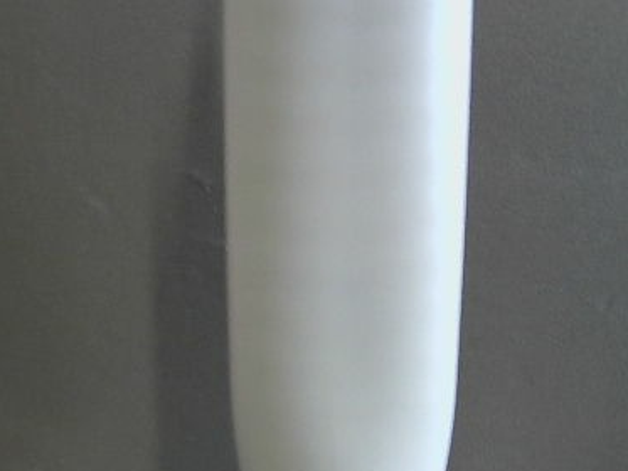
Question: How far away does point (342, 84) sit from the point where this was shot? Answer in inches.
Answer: The camera is 4.3 in from point (342, 84).

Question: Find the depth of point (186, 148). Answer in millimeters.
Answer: That's 224 mm.

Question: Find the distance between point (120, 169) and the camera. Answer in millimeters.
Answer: It's 225 mm away.

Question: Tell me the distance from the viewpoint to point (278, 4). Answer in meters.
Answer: I'd say 0.111 m.

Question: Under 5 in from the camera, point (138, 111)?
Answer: no

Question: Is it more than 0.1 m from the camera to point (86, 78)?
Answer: yes

